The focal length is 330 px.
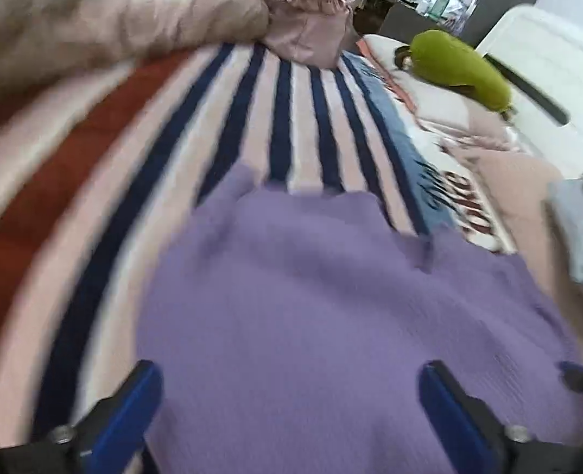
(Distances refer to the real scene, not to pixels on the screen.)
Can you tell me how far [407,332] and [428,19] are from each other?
1.365 m

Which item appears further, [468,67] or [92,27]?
[468,67]

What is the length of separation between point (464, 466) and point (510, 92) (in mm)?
1139

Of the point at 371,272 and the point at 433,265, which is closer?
the point at 371,272

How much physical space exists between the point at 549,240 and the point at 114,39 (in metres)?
0.785

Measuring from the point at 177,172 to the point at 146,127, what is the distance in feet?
0.304

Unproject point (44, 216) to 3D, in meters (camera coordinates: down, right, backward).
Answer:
(-0.023, -0.208, -0.224)

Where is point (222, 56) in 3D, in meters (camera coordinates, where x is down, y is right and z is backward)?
(-0.384, -0.143, -0.622)

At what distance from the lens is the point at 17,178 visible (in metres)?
0.235

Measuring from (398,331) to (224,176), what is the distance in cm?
23.3

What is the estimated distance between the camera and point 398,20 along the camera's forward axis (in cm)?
108.7

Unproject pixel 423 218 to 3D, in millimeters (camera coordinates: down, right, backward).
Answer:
(-29, 186, -445)

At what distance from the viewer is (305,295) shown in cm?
22.5

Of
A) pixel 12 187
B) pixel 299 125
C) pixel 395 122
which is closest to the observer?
pixel 12 187

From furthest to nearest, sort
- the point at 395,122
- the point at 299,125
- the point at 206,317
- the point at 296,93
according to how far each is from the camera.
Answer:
1. the point at 395,122
2. the point at 296,93
3. the point at 299,125
4. the point at 206,317

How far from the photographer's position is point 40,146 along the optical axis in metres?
0.273

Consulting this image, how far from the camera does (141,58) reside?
1.578 ft

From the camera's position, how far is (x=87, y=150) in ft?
0.972

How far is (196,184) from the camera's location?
32.1 cm

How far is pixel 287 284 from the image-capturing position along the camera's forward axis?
0.753 ft

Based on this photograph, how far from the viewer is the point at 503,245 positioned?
1.586ft

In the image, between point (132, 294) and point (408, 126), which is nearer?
point (132, 294)

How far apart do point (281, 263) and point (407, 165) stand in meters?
0.395
